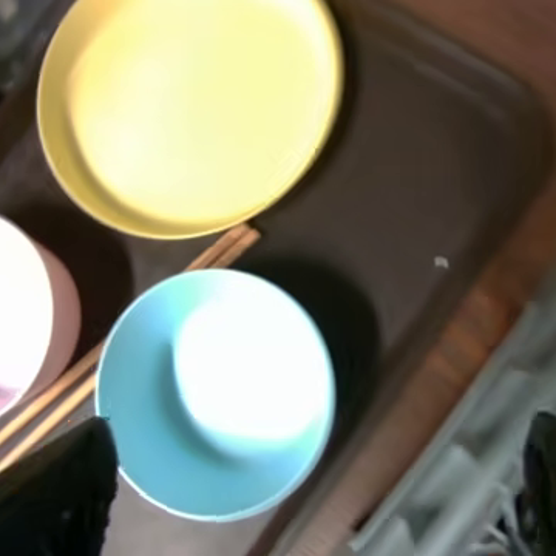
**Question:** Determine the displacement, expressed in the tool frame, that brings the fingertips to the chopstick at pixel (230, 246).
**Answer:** left by 4.8 cm, then down by 3.6 cm, then forward by 20.5 cm

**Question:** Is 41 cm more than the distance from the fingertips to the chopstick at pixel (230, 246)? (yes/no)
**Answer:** yes

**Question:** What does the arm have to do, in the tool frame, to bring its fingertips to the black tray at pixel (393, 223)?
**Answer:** right by 4.6 cm, then down by 2.1 cm, then forward by 20.2 cm

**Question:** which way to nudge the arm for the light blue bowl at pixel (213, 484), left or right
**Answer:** left

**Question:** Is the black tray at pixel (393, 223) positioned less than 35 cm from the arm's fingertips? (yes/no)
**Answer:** yes

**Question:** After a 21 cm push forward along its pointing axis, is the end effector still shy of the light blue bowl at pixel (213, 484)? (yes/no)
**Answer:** no

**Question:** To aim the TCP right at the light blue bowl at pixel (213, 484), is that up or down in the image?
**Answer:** down

